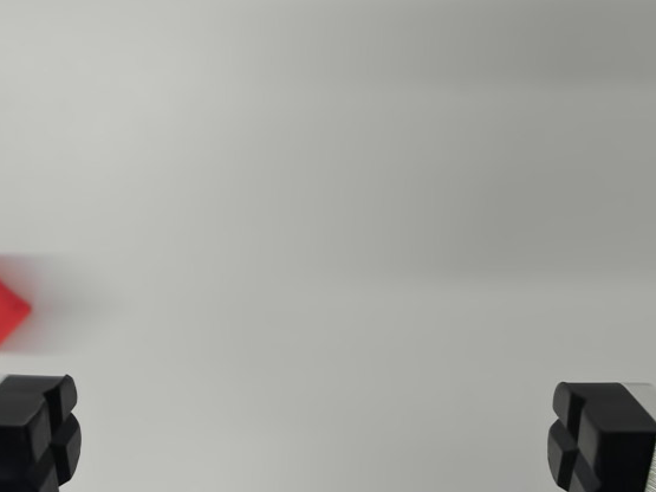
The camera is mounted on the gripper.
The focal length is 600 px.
1. Who is nearer to the camera, the surface at 628,434 or the surface at 376,23? Answer in JSON.
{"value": "surface at 628,434"}
2. depth from camera for the surface at 259,248
(in cm) Answer in JSON.
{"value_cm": 42.5}
3. How far does the camera sit from the surface at 275,263? (in cm) Answer in JSON.
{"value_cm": 42.9}
4. How far is the surface at 240,94 from me, looking through this camera? (in cm) Answer in JSON.
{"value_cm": 39.0}
